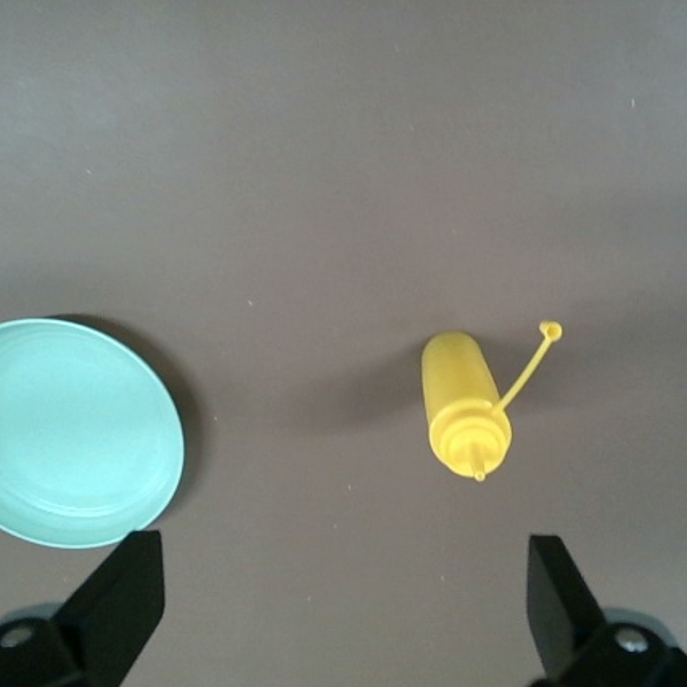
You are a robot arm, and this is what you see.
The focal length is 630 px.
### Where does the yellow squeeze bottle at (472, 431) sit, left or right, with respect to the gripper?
right

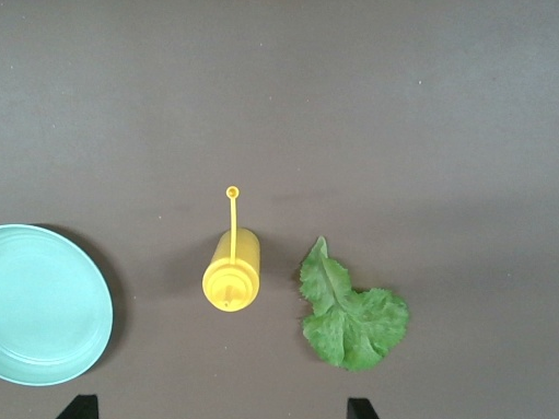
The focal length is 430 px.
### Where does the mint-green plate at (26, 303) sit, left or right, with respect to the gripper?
left

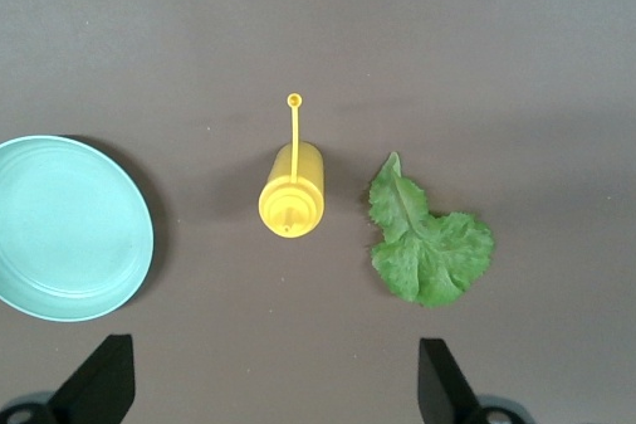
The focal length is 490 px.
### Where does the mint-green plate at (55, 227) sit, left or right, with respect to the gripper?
left

